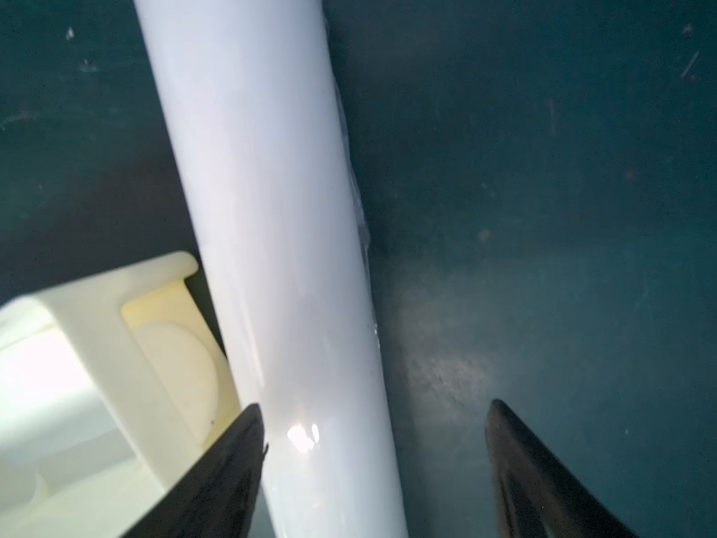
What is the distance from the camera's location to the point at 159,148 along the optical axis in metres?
0.14

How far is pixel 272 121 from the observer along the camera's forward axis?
9.3 cm

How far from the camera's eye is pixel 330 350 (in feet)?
0.35

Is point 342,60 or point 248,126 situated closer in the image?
point 248,126

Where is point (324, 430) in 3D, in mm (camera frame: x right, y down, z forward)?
(-12, 55, 112)

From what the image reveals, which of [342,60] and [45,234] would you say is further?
[45,234]

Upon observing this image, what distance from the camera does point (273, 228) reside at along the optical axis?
9.8 centimetres

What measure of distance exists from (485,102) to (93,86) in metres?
0.17

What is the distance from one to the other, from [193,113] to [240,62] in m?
0.02

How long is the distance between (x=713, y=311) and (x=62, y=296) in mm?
243

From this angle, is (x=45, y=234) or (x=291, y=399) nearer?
(x=291, y=399)

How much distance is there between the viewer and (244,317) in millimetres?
104

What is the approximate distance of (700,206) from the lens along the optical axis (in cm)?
11.6

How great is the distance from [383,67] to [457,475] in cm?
18.7

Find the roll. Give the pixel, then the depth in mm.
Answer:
(273, 232), 98 mm

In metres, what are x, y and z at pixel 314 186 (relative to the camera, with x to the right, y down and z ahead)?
(-0.014, -0.026, 0.100)

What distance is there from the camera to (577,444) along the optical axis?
0.15 m

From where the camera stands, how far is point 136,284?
11.5 cm
